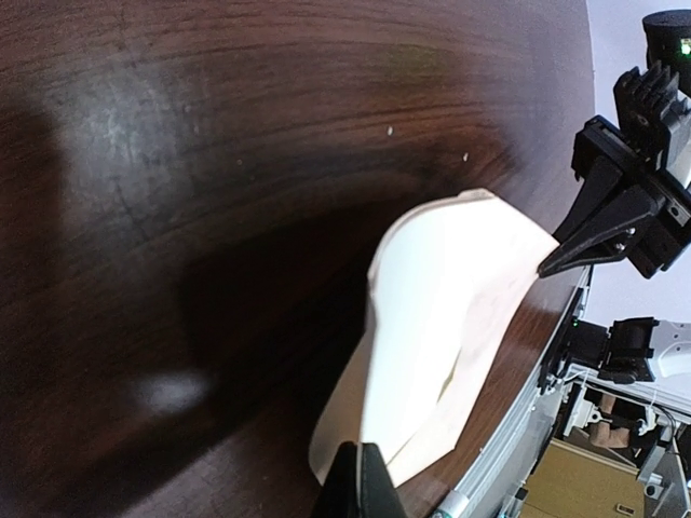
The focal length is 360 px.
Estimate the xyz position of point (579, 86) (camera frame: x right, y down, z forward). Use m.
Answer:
(0.258, -0.210, 0.327)

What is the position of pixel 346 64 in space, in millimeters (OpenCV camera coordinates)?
(-3, -60, 95)

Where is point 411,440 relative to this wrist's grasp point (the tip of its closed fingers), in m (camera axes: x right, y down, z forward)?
(0.028, 0.035, 0.078)

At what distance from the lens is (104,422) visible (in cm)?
6.6

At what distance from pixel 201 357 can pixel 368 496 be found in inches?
2.03

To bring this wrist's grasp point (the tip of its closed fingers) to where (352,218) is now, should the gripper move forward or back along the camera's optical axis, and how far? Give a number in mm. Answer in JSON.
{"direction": "forward", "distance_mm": 19}

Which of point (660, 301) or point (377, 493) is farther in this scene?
point (660, 301)

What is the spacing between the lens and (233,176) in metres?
0.08

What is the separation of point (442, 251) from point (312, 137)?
0.05 meters

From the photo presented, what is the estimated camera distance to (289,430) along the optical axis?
11.1 cm

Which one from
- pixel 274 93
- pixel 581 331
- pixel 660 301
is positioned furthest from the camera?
pixel 660 301

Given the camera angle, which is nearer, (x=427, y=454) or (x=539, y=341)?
(x=427, y=454)

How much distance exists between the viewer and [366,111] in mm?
106

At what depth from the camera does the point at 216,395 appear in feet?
0.29

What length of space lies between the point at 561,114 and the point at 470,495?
385 mm

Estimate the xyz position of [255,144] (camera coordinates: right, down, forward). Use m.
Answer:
(-0.024, -0.030, 0.082)

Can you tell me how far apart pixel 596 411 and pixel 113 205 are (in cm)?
150.1

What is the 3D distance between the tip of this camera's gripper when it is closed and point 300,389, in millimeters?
30

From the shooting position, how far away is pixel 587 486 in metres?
1.97

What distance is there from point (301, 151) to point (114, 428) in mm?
85

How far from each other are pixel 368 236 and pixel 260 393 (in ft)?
0.20

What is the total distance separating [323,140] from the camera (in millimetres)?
96

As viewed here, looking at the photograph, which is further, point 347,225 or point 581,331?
point 581,331

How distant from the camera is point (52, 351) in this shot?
5.6cm

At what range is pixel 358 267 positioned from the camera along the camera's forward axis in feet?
0.39

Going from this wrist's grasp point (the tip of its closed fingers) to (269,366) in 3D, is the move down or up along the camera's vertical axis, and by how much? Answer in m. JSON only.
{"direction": "up", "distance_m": 0.025}

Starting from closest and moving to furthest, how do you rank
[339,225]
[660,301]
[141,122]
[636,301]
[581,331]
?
1. [141,122]
2. [339,225]
3. [581,331]
4. [660,301]
5. [636,301]
